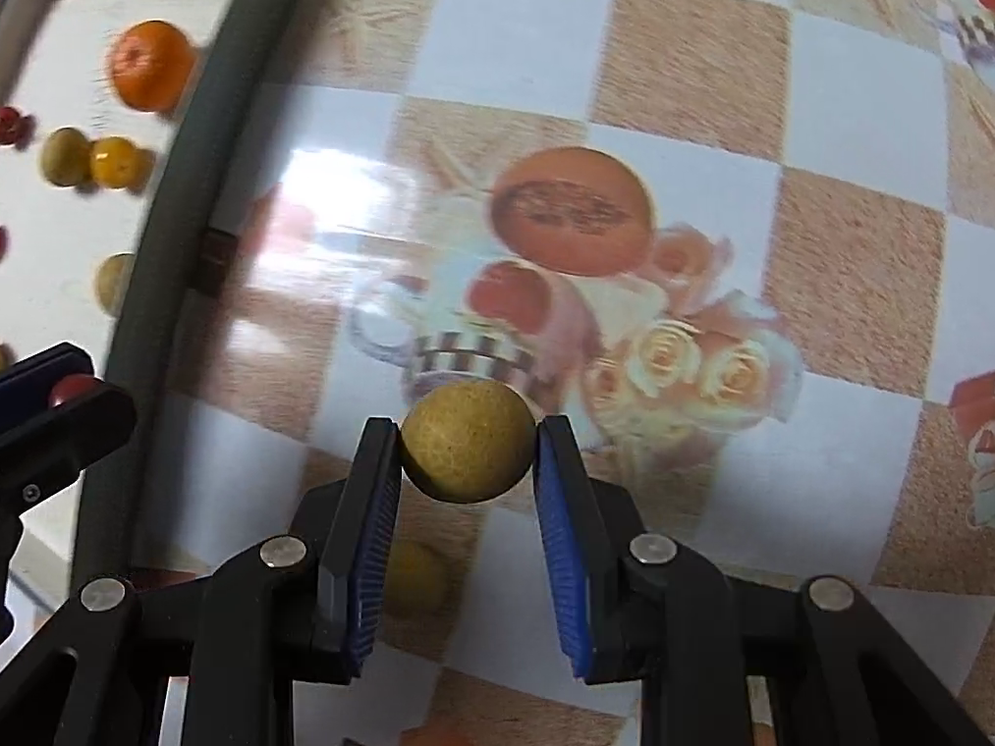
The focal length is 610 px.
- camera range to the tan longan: 10.8 cm
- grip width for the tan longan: 2.5 cm
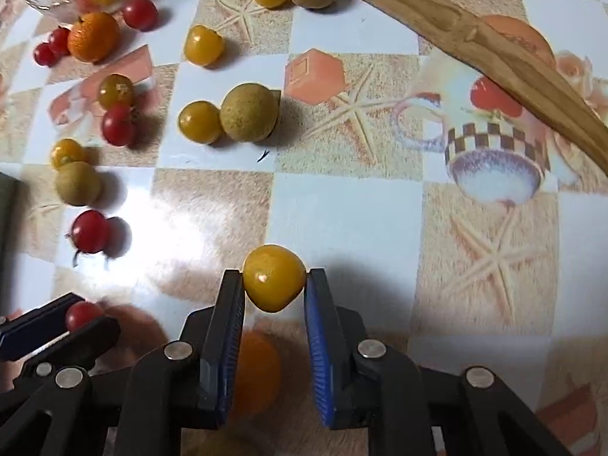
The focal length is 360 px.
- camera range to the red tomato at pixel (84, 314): 15.0 cm
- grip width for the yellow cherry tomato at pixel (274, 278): 2.1 cm
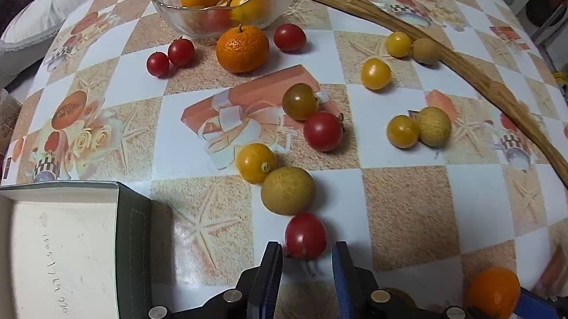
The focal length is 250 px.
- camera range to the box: 10.7 cm
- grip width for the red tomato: 2.2 cm
